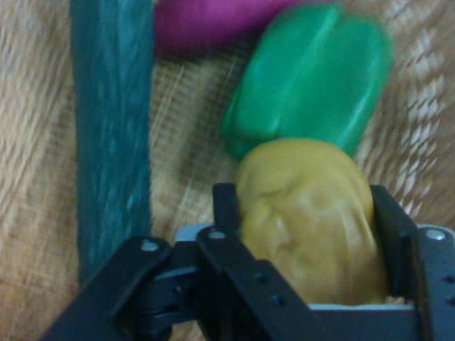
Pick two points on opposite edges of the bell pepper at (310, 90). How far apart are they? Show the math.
Actual size ≈ 5.7 cm
Edge pixels: (248, 63), (369, 116)
Size in pixels = √((369 - 248)² + (116 - 63)²) = 132 px
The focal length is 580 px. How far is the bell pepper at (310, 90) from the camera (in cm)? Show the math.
Depth = focal length · actual size / size in pixels = 580 · 5.7 / 132 = 25.0 cm
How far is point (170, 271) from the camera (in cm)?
13.0
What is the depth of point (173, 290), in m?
0.130
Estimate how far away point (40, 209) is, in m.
0.316
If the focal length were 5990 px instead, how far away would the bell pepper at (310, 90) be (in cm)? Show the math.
Depth = focal length · actual size / size in pixels = 5990 · 5.7 / 132 = 258.7 cm
